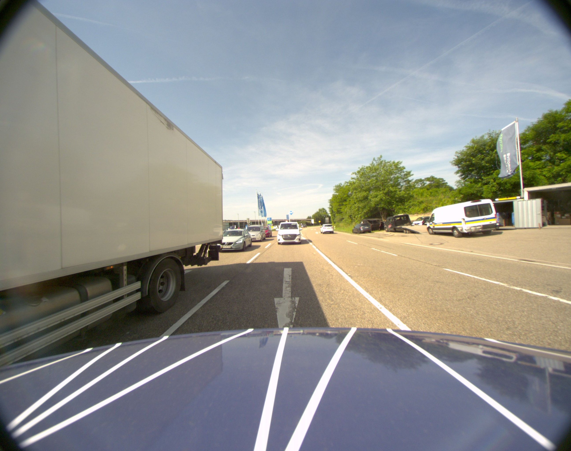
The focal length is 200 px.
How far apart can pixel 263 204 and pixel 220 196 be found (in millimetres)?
44709

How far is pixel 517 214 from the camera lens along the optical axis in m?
14.1

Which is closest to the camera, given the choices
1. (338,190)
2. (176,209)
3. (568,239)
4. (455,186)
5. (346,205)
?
(176,209)

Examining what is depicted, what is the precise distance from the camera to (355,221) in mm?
42813

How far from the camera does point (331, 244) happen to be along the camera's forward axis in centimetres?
1644

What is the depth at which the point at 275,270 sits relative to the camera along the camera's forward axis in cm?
762

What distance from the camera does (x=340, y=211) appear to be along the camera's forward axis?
5692 centimetres

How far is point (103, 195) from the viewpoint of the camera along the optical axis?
8.08 feet

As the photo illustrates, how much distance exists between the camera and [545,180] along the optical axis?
19.3m

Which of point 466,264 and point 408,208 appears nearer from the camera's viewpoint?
point 466,264

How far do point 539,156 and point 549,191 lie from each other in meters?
10.7

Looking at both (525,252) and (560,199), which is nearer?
(525,252)

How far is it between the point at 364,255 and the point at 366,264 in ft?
7.77

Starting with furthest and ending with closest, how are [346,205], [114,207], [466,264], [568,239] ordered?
[346,205]
[568,239]
[466,264]
[114,207]

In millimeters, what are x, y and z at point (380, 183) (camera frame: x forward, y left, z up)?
(32076, -14977, 7028)

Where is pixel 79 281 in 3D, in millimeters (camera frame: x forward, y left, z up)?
(2085, 2153, -561)

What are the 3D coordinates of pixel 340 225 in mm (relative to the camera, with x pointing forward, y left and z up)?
(49672, -13428, 647)

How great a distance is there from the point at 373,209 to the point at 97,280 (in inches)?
1510

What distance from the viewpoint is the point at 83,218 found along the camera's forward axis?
222 centimetres

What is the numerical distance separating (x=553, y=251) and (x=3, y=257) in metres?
15.8

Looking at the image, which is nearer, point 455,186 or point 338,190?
point 455,186

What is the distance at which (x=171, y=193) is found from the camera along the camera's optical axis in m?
3.91

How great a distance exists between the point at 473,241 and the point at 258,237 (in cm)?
1626
